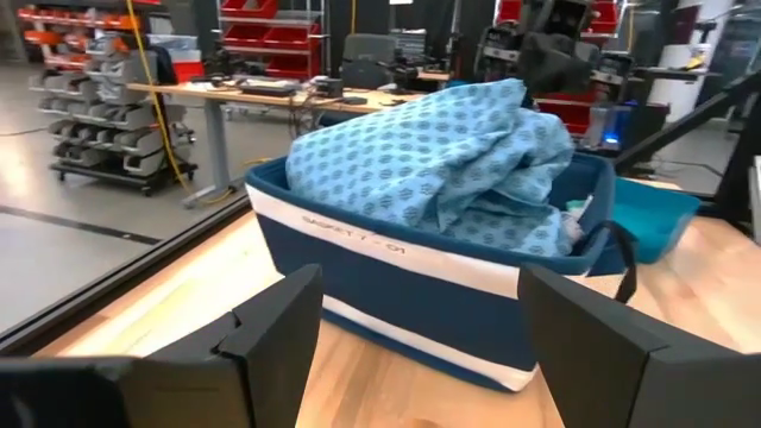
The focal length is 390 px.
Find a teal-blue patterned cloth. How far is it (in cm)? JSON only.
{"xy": [440, 155], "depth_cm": 28.4}
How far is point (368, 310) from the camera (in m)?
0.30
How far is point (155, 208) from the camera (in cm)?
237.6
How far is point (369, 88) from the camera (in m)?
2.50
